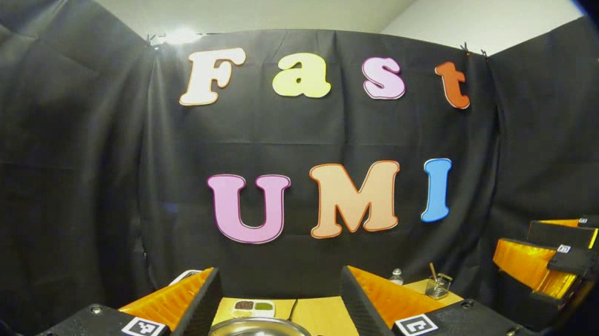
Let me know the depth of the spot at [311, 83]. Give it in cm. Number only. 88.0
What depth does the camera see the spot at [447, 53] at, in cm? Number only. 87.0
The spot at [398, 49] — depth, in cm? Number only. 90.8
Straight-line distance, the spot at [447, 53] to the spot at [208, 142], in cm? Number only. 120.8
